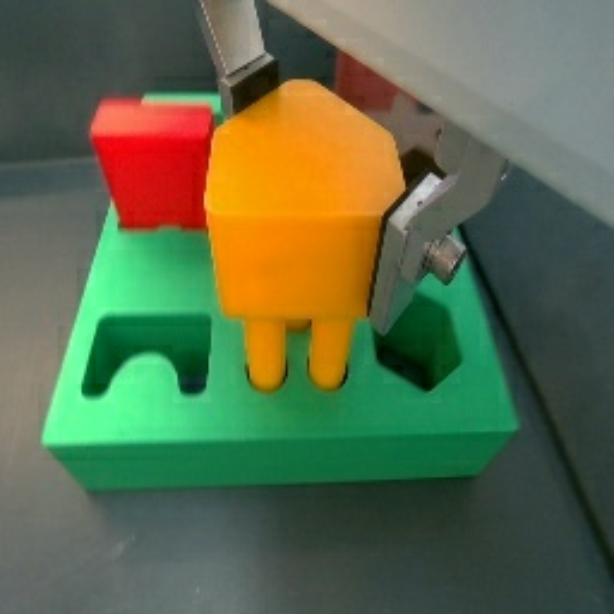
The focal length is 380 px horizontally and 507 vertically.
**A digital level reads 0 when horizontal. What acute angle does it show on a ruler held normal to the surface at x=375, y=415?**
89°

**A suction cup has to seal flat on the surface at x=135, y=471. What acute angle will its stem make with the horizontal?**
0°

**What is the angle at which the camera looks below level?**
52°

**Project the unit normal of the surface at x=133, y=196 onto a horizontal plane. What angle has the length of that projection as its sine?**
88°

